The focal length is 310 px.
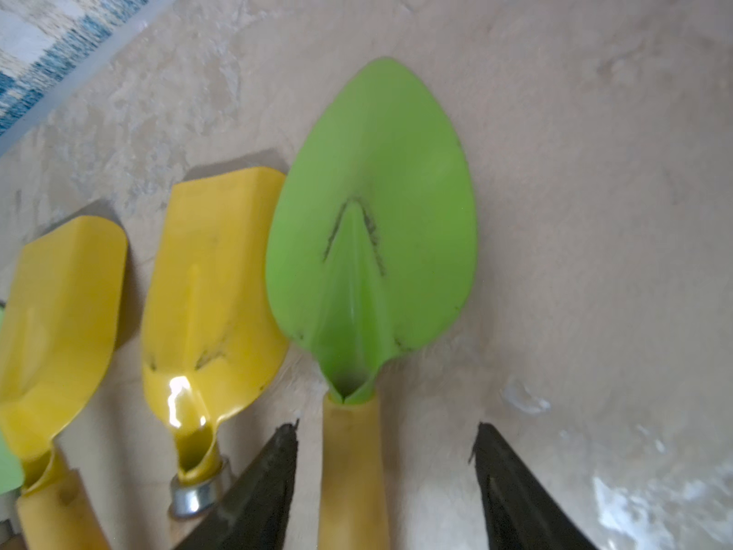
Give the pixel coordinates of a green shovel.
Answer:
(369, 228)

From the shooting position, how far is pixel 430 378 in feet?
0.36

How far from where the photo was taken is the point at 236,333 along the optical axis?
0.343 feet

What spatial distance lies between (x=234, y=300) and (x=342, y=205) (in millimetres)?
48

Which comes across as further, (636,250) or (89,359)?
(89,359)

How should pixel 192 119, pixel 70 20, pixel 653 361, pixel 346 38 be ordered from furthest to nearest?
pixel 70 20
pixel 192 119
pixel 346 38
pixel 653 361

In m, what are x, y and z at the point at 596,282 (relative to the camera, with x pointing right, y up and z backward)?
(0.073, -0.002, -0.093)

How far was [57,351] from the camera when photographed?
0.13 metres

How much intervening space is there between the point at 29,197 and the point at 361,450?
0.22 m

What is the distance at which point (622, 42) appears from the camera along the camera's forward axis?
0.09 meters

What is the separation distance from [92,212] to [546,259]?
8.09 inches

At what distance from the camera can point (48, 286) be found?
0.14 metres

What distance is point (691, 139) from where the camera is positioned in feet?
0.28

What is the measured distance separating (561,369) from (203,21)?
7.81 inches

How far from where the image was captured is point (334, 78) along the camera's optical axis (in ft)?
0.40

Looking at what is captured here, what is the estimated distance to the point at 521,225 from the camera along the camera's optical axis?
100 mm

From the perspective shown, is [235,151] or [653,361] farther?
[235,151]

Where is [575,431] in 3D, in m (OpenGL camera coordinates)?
(0.067, -0.047, -0.094)
